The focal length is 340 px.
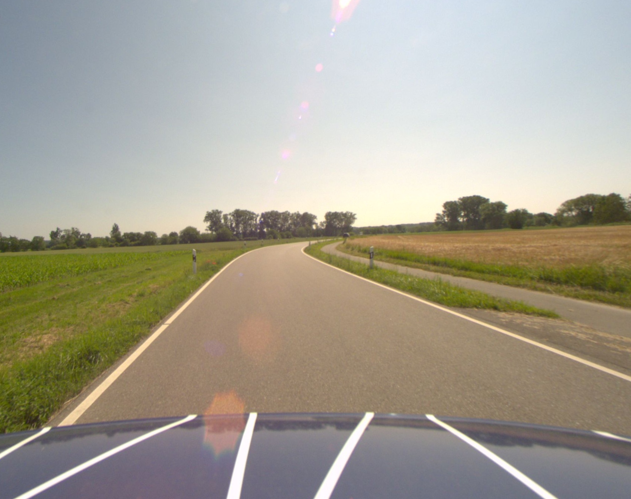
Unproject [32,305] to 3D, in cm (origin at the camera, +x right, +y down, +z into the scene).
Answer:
(-1076, 216, 1140)

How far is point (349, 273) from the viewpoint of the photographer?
15.3 metres

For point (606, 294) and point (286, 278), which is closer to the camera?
point (606, 294)

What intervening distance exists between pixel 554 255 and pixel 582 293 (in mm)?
8576

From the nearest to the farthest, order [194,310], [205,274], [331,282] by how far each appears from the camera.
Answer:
[194,310] < [331,282] < [205,274]

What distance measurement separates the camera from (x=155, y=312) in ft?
22.1

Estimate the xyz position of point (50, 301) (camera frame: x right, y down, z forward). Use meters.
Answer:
(-10.35, 2.04, 11.81)

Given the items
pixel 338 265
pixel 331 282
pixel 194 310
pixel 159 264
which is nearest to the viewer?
pixel 194 310

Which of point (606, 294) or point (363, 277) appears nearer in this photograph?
point (606, 294)

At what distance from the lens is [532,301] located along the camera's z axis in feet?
33.1

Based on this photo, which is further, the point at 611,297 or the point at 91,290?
the point at 91,290

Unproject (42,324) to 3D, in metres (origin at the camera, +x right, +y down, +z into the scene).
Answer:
(-7.81, 2.16, 8.66)

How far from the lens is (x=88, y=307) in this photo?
11.0m

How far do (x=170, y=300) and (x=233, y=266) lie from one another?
1053cm

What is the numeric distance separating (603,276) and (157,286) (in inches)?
622

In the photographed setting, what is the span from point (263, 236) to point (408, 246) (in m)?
24.5

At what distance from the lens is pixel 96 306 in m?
11.2

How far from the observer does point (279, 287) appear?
1120 centimetres

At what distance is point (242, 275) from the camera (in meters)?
14.5

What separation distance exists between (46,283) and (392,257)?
822 inches

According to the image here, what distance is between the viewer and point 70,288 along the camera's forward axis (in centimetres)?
1503

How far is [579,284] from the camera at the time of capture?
11.1 metres

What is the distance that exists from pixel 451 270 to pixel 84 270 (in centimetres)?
2238
